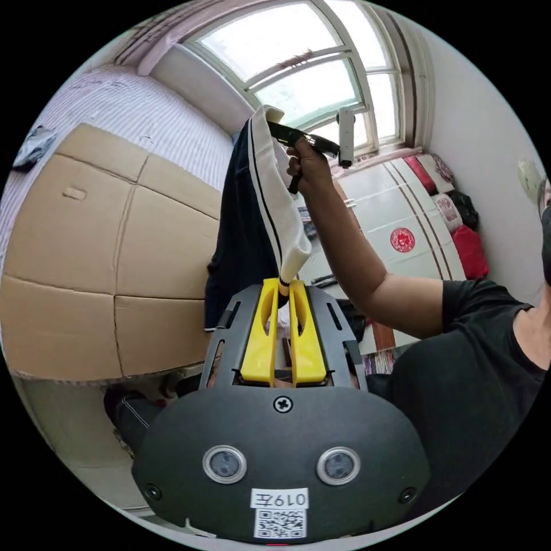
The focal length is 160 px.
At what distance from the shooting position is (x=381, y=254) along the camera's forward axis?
2473 millimetres

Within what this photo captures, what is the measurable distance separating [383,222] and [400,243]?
0.493 meters

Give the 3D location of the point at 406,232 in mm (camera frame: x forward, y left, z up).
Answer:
(2259, -2271, 860)

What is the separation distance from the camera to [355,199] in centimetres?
279.5

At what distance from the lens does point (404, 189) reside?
2.257 m

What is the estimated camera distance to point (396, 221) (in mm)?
2366

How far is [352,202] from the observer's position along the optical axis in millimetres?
2782

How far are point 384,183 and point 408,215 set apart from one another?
0.850 m

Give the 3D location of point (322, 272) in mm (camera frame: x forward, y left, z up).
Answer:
(2995, -835, 158)

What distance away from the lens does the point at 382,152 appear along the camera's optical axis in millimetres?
2503

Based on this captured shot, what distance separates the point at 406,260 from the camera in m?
2.250

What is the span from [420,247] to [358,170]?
6.914 feet

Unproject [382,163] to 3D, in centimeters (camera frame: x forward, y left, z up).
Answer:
(250.7, -224.9, 254.1)

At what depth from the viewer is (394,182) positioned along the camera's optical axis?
237.2 cm

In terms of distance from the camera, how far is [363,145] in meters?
2.595
